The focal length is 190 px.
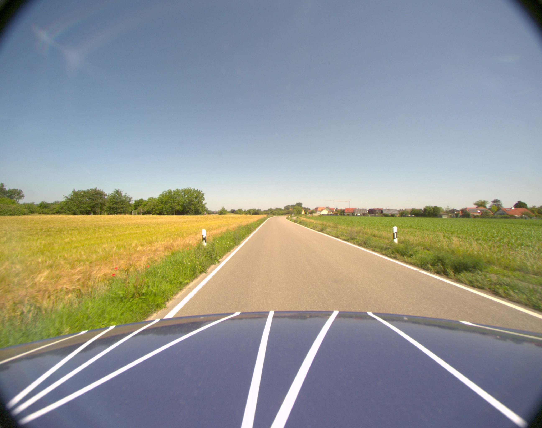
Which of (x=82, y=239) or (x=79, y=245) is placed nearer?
(x=79, y=245)

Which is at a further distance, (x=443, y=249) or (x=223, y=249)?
(x=443, y=249)

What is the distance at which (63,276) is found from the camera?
4.65 m

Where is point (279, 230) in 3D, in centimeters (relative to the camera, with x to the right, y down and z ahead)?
(75, 140, 1877)

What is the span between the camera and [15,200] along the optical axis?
53.0 meters

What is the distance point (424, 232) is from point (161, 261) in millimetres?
31708

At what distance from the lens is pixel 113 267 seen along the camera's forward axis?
17.0ft

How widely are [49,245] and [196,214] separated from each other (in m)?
60.6

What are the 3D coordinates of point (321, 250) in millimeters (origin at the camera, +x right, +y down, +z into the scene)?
(2218, 1543, 8567)

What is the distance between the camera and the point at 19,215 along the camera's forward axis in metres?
45.4

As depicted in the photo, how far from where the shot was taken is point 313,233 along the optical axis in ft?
51.9

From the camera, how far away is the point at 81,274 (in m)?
4.60

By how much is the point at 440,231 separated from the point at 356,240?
23190mm

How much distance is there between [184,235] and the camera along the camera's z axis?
13.9 m

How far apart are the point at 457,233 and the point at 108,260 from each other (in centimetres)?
3024

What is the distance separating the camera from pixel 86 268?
529 cm

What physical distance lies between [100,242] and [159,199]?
246 ft

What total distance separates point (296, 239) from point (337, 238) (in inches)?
103

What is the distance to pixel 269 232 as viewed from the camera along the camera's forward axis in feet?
56.9

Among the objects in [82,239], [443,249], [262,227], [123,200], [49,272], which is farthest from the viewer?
[123,200]

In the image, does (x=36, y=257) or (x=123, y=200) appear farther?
(x=123, y=200)

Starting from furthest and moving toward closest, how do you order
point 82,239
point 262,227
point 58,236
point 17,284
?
point 262,227
point 58,236
point 82,239
point 17,284

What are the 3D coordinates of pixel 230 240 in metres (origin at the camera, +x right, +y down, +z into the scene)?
(-2.16, 1.26, 10.00)
